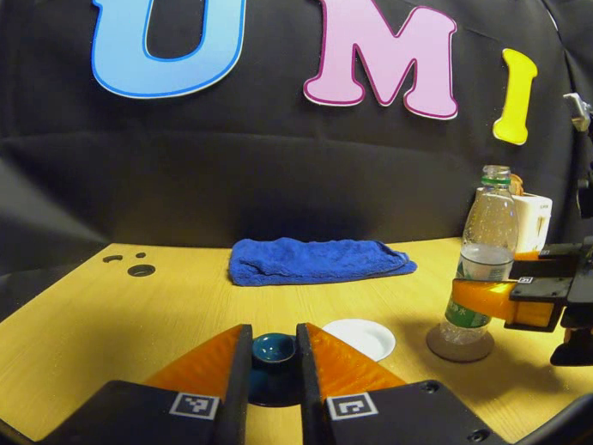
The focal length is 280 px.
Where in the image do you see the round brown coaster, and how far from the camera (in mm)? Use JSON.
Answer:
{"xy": [459, 351], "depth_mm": 249}

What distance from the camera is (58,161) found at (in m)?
0.393

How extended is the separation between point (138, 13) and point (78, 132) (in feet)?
0.939

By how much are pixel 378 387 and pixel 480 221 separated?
20.8 centimetres

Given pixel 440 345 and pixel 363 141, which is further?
pixel 363 141

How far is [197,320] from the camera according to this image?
0.338 meters

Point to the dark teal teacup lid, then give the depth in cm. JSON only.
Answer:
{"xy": [274, 350], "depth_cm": 12.5}

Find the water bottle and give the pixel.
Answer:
(485,246)

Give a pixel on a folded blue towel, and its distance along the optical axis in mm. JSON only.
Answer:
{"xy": [315, 261], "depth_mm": 529}

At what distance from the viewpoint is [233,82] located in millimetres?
410

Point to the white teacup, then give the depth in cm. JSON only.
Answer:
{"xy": [359, 338], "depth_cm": 30.1}

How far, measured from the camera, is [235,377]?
0.091 m

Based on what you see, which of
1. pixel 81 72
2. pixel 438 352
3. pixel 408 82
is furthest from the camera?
pixel 408 82

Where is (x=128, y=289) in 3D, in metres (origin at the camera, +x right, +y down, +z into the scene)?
(-0.276, 0.133, 0.385)

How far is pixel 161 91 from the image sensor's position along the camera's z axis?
0.375m

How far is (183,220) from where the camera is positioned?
1.778ft

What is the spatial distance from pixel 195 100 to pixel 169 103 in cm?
4.8

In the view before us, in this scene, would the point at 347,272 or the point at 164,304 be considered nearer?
the point at 164,304

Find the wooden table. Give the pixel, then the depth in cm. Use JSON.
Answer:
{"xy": [148, 315], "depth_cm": 32.6}

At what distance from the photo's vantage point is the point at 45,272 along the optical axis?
1.511 ft

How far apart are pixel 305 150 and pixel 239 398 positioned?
0.478 meters

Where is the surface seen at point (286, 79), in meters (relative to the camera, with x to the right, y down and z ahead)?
(-0.013, -0.285, 0.424)

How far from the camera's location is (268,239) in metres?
0.593
